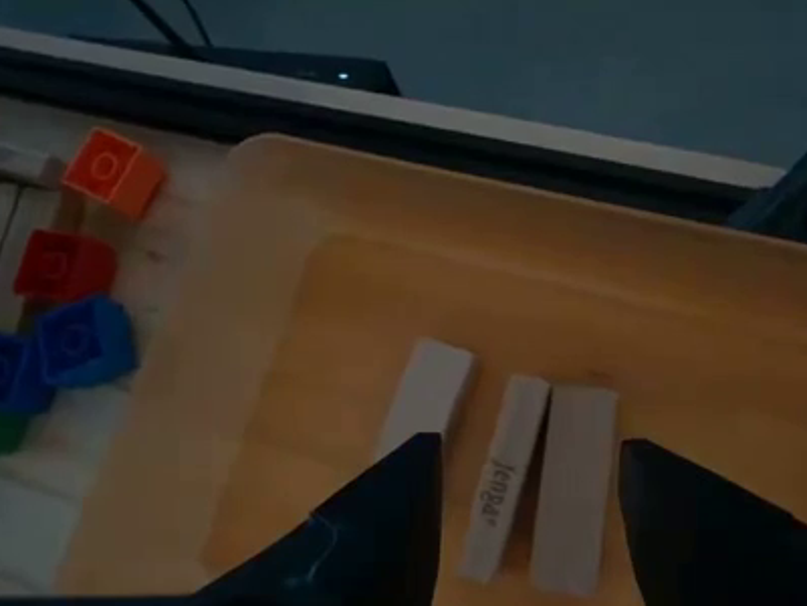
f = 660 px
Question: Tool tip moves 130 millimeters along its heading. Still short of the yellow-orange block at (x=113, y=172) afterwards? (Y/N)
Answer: Y

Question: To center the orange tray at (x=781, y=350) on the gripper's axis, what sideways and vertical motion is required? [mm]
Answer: right: 108; down: 35

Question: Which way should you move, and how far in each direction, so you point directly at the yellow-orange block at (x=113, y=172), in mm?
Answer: left: 184; up: 25

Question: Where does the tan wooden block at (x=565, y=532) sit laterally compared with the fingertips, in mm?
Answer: right: 22

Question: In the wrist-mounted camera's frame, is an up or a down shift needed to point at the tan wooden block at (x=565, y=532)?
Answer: down

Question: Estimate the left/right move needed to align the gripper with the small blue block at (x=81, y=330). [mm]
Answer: left: 187

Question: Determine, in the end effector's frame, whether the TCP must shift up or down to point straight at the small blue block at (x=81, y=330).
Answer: down

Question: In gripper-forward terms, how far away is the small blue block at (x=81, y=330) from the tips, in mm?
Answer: 179

